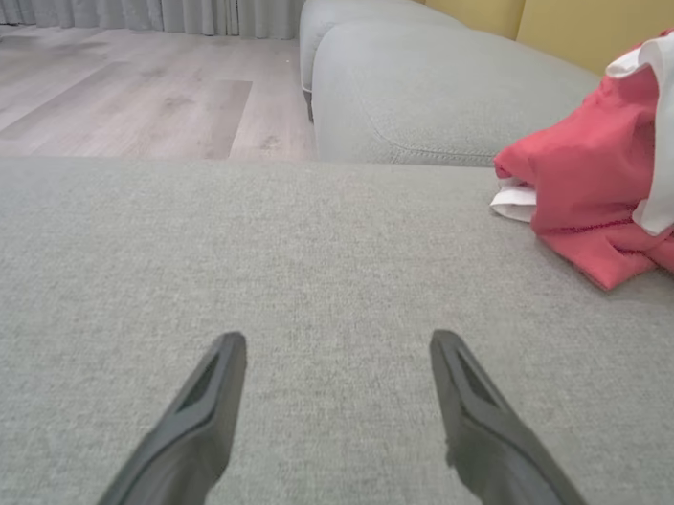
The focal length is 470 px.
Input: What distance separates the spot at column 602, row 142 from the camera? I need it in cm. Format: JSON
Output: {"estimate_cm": 21.5}
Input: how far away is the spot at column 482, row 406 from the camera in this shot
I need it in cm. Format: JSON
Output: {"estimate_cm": 7.9}
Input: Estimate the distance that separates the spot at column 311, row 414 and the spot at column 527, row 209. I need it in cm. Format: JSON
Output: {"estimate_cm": 20.1}
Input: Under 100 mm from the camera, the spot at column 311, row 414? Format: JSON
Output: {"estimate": false}
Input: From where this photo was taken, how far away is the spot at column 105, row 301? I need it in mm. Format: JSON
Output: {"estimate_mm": 199}
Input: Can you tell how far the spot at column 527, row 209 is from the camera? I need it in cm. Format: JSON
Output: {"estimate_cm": 29.0}
